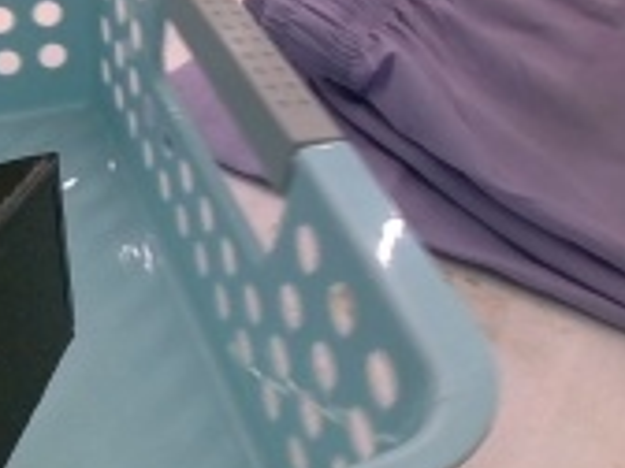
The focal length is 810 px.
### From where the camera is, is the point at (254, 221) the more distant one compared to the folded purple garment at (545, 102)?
No.

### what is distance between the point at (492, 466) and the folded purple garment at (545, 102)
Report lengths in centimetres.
Approximately 14.5 cm.

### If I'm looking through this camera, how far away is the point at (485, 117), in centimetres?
Approximately 28.3 cm.

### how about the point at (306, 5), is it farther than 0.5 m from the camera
No.

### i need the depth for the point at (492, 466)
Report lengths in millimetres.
Approximately 203 mm.

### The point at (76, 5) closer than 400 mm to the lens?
Yes.

